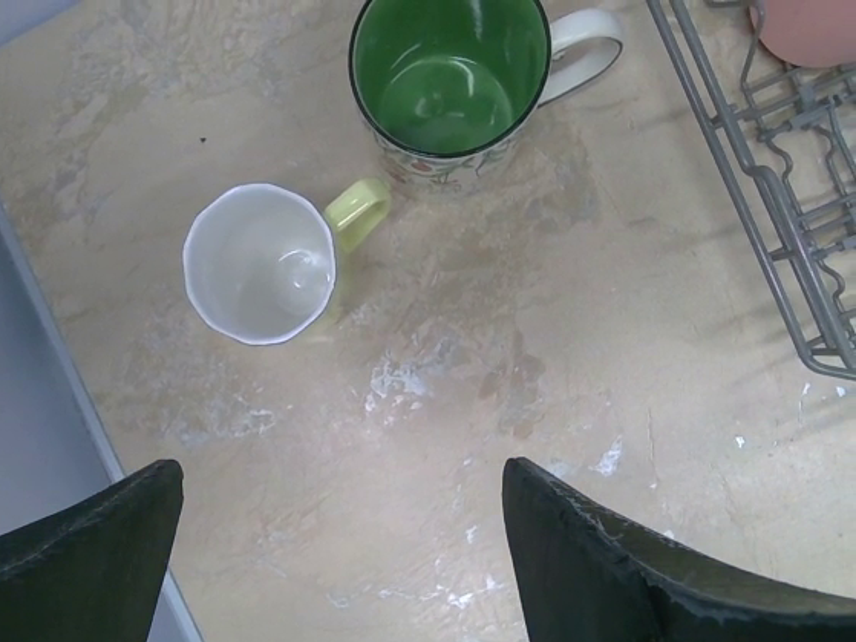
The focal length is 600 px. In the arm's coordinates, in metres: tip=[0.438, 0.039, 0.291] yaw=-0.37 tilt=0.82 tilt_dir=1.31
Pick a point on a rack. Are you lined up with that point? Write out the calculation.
Rack: at (783, 111)
Spot straight below the gripper: (404, 402)
Gap right in the image ≈ 0.247 m
Gap up in the image ≈ 0.191 m
Image right, in the arm's axes = (cos(yaw), sin(yaw)) = (cos(-0.37), sin(-0.37)) = (0.932, -0.362)
Image up, in the arm's axes = (-sin(yaw), cos(yaw)) = (0.362, 0.932)
Move = gap right * image right + gap up * image up = 0.247 * (0.932, -0.362) + 0.191 * (0.362, 0.932) = (0.299, 0.089) m
New position = tip + move = (0.438, 0.039) + (0.299, 0.089) = (0.737, 0.128) m
Length of the move = sqrt(0.299^2 + 0.089^2) = 0.312 m
Lined up (within 0.02 m)? 0.312 >= 0.02, so no
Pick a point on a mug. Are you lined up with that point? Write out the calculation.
Mug: at (449, 75)
Spot straight below the gripper: (404, 402)
Gap right in the image ≈ 0.031 m
Gap up in the image ≈ 0.218 m
Image right, in the arm's axes = (cos(yaw), sin(yaw)) = (cos(-0.37), sin(-0.37)) = (0.932, -0.362)
Image up, in the arm's axes = (-sin(yaw), cos(yaw)) = (0.362, 0.932)
Move = gap right * image right + gap up * image up = 0.031 * (0.932, -0.362) + 0.218 * (0.362, 0.932) = (0.108, 0.192) m
New position = tip + move = (0.438, 0.039) + (0.108, 0.192) = (0.546, 0.231) m
Length of the move = sqrt(0.108^2 + 0.192^2) = 0.220 m
Lined up (within 0.02 m)? 0.220 >= 0.02, so no
